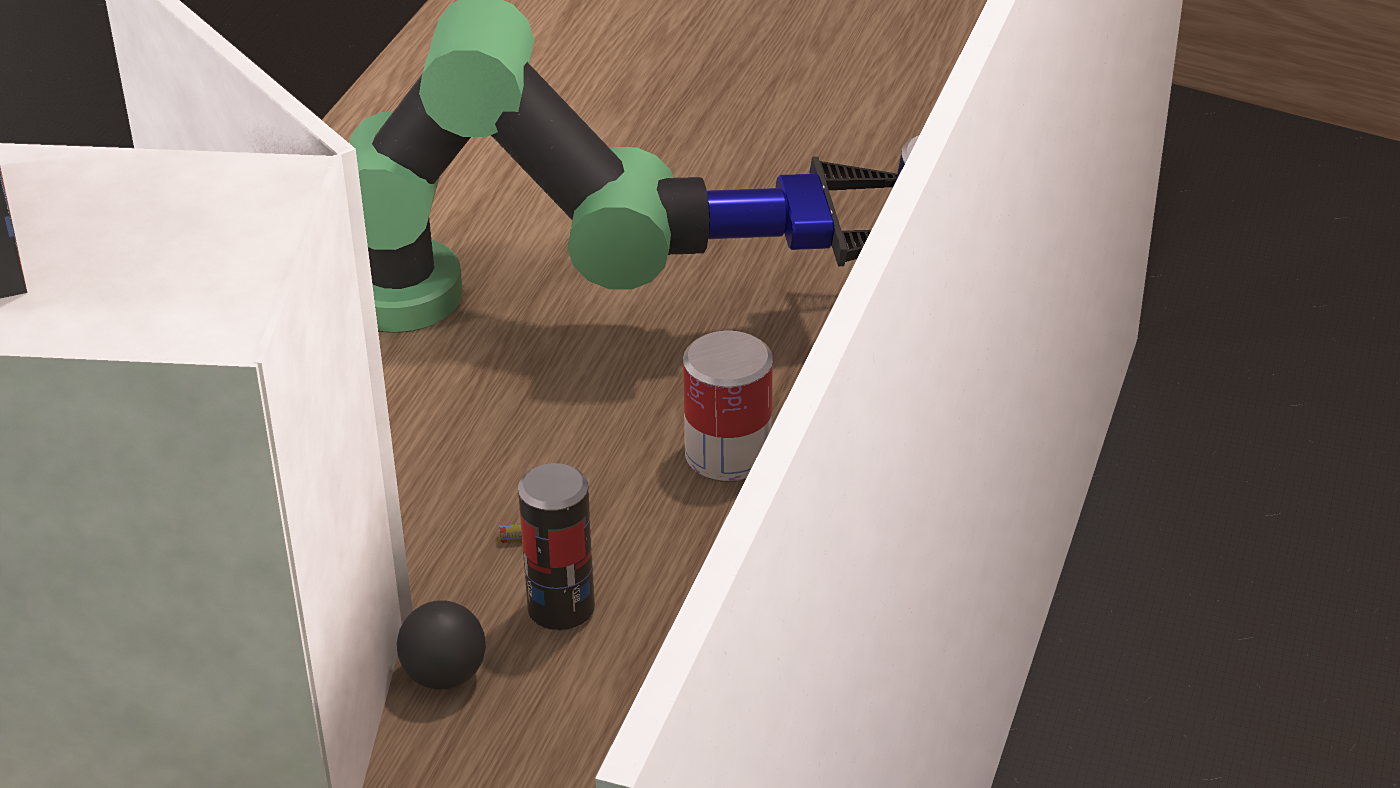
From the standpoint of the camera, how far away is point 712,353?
6.233 ft

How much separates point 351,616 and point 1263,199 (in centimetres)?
235.3

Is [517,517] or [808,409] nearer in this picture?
[808,409]

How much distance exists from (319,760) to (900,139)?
1052 mm

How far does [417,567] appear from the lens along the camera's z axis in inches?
73.35

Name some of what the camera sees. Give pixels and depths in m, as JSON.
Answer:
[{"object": "can", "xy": [557, 546], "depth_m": 1.743}]

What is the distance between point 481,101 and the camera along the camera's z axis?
1956mm

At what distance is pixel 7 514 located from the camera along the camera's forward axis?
4.728 ft

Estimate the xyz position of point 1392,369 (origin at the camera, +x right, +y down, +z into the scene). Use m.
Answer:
(0.988, -0.035, 3.287)

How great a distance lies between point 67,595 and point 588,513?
42.2 cm

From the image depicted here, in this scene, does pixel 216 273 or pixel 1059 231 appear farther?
pixel 1059 231

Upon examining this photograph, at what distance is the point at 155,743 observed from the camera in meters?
1.56

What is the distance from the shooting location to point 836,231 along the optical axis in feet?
6.57

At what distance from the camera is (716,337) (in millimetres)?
1917

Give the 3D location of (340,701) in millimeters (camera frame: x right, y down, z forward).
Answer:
(-249, 213, 1596)

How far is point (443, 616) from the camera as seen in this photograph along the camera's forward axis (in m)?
1.72

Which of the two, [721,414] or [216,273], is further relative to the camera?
[721,414]

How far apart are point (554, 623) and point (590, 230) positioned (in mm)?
356
